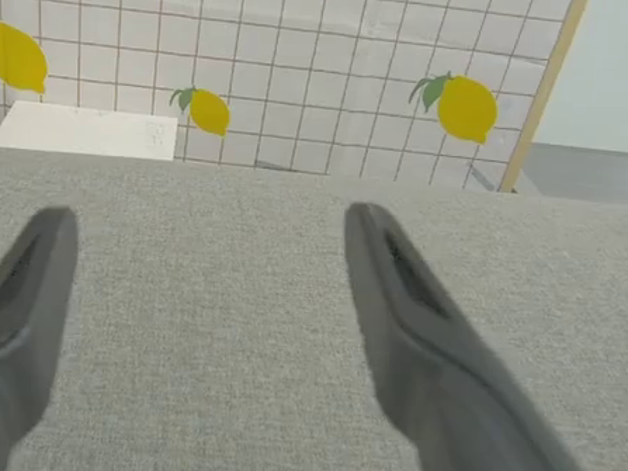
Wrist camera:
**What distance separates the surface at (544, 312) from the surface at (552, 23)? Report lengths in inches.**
25.7 in

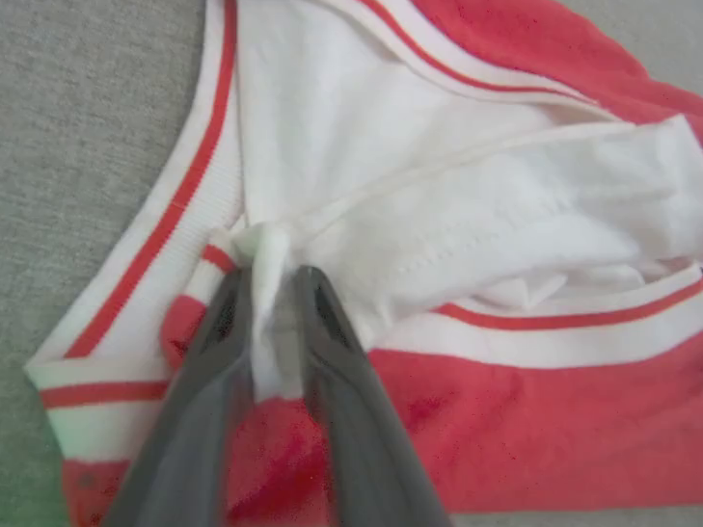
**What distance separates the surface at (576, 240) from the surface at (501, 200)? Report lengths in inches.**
0.9 in

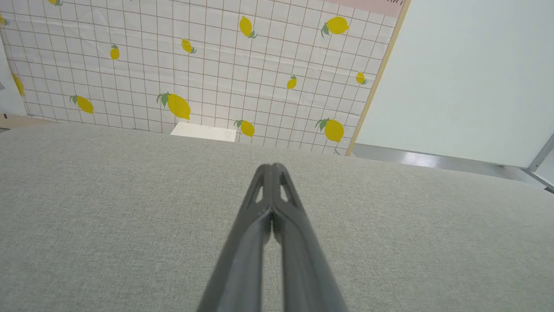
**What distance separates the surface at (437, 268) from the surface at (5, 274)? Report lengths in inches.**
14.8 in

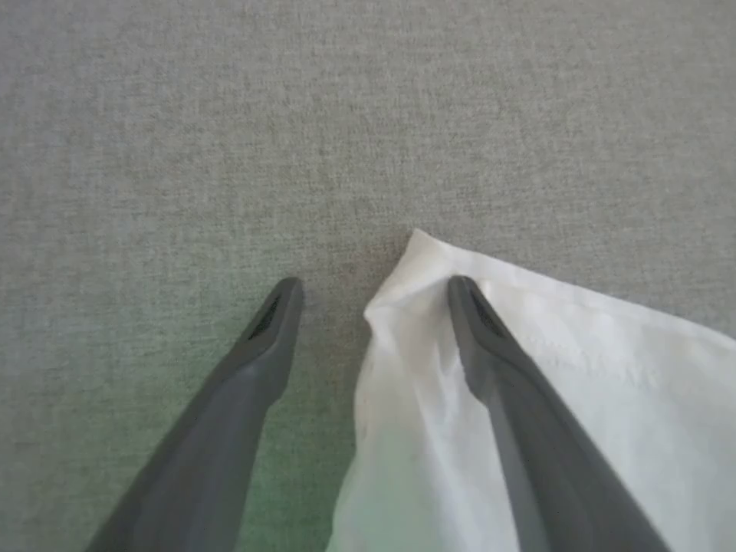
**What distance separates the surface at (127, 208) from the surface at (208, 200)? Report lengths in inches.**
0.9 in

